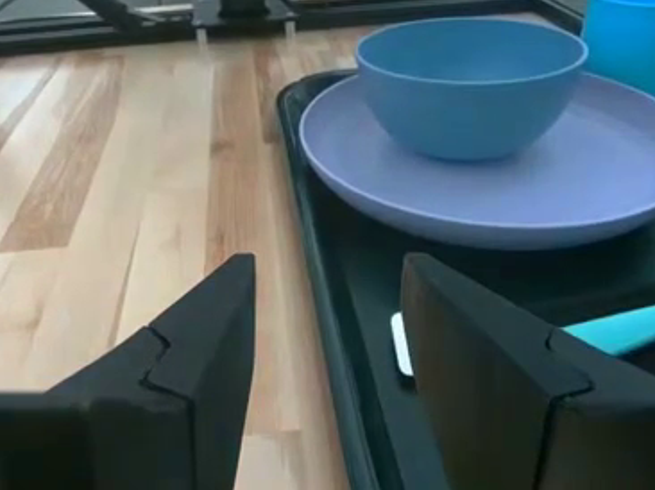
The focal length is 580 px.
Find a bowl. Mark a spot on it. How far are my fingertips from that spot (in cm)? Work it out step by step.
Where the fingertips would meet: pixel (330, 273), depth ≈ 10.9 cm
Bowl: pixel (473, 99), depth ≈ 33.4 cm
Forward = object depth − fingertip depth = 33.4 − 10.9 = 22.5 cm
Right of the fingertips ≈ 10.4 cm
Down from the fingertips ≈ -6.2 cm
Distance = √(forward² + right² + down²) = √(22.5² + 10.4² + (-6.2)²) = 25.6 cm
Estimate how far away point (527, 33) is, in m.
0.42
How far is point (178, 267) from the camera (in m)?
0.34
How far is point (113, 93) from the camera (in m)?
0.58
